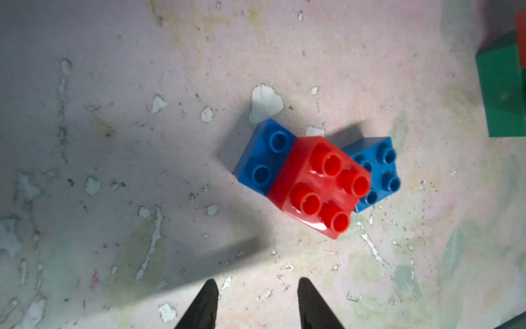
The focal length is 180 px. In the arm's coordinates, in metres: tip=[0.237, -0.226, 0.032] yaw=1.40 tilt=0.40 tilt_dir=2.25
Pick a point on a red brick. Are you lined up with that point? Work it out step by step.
Red brick: at (318, 185)
Where the gripper would land: (248, 259)
Gap right in the picture ≈ 0.021 m
Gap up in the picture ≈ 0.049 m
Picture right, in the arm's axes = (cos(yaw), sin(yaw)) = (cos(1.40), sin(1.40)) = (0.170, 0.985)
Picture up, in the arm's axes = (-sin(yaw), cos(yaw)) = (-0.985, 0.170)
Move = gap right × picture right + gap up × picture up = 0.021 × (0.170, 0.985) + 0.049 × (-0.985, 0.170) = (-0.045, 0.029) m
Target = tip + move = (0.237, -0.226) + (-0.045, 0.029) = (0.192, -0.197) m
Length of the move = √((-0.045)² + 0.029²) = 0.054 m
Lined up (within 0.02 m)? 0.054 ≥ 0.02, so no
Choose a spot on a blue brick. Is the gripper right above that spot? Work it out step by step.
Blue brick: at (264, 159)
Where the gripper would land: (248, 259)
Gap right in the picture ≈ 0.003 m
Gap up in the picture ≈ 0.058 m
Picture right, in the arm's axes = (cos(yaw), sin(yaw)) = (cos(1.40), sin(1.40)) = (0.170, 0.985)
Picture up, in the arm's axes = (-sin(yaw), cos(yaw)) = (-0.985, 0.170)
Move = gap right × picture right + gap up × picture up = 0.003 × (0.170, 0.985) + 0.058 × (-0.985, 0.170) = (-0.057, 0.013) m
Target = tip + move = (0.237, -0.226) + (-0.057, 0.013) = (0.180, -0.213) m
Length of the move = √((-0.057)² + 0.013²) = 0.058 m
Lined up (within 0.02 m)? 0.058 ≥ 0.02, so no
